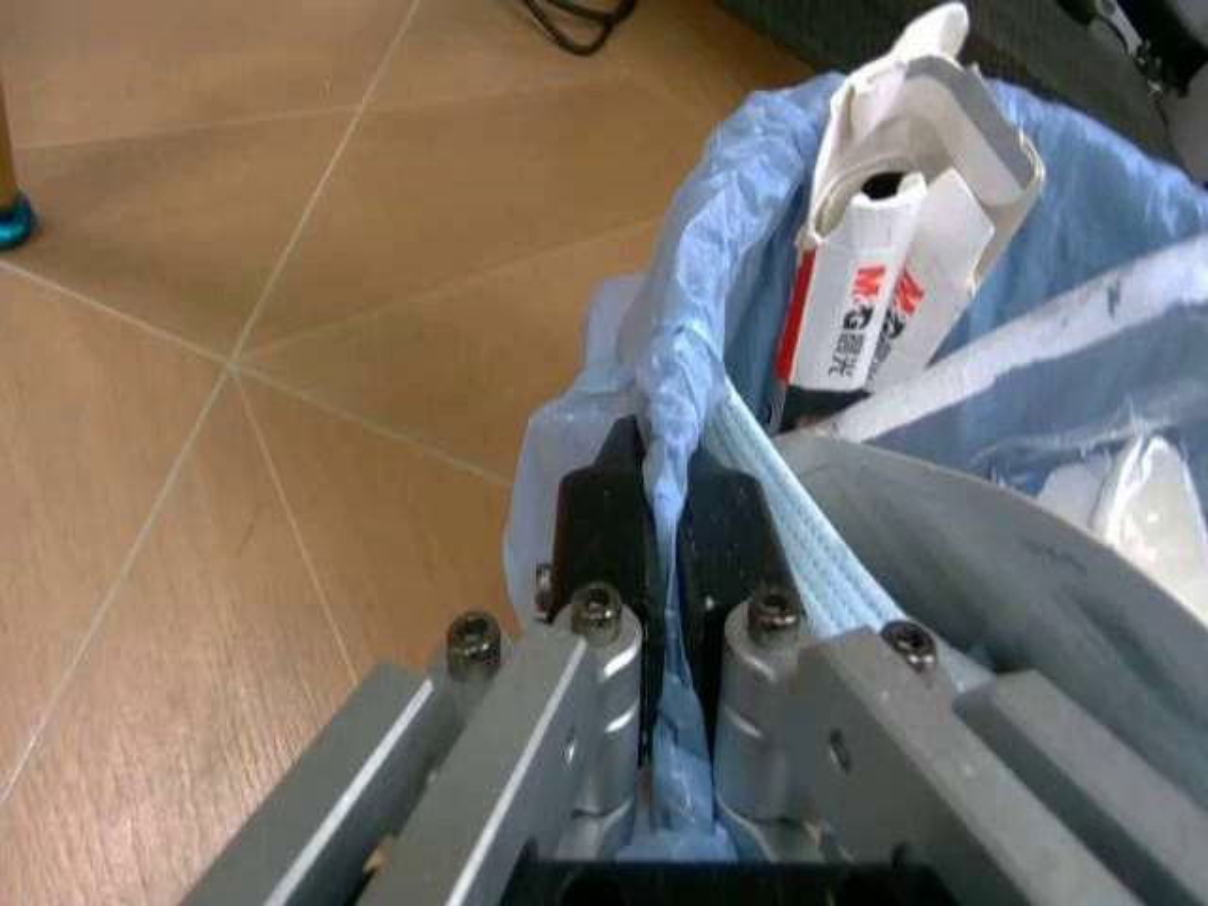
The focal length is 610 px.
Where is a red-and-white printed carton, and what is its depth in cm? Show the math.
Location: (888, 244)
Opposite edges: (811, 187), (1013, 236)
Size in pixels = √((1013 - 811)² + (236 - 187)²) = 208 px
Actual size ≈ 4.5 cm
Distance = focal length × actual size / size in pixels = 610 × 4.5 / 208 = 13.2 cm
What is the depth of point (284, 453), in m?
0.349
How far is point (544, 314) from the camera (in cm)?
45.7
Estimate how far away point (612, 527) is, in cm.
9.7
